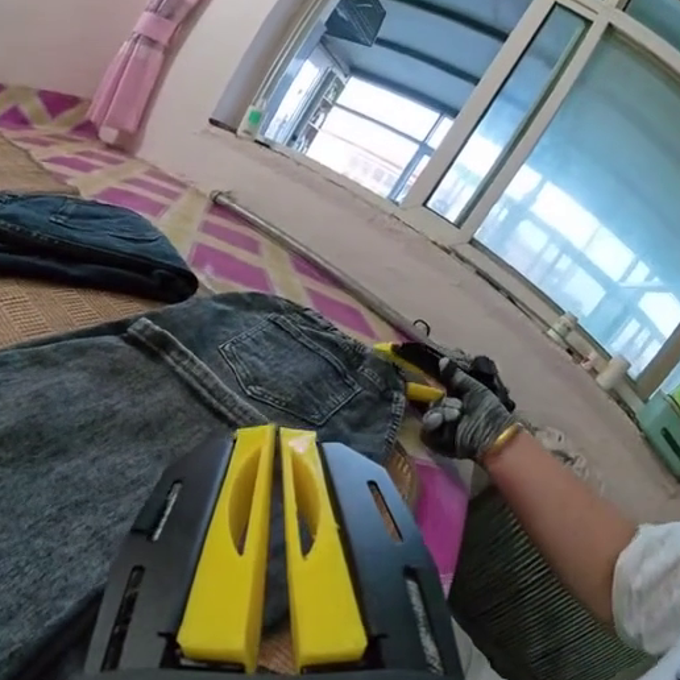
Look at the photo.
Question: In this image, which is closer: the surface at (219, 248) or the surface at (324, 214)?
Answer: The surface at (219, 248).

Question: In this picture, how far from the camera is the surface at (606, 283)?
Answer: About 107.6 centimetres.

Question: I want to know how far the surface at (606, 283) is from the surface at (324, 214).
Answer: About 94.1 centimetres.

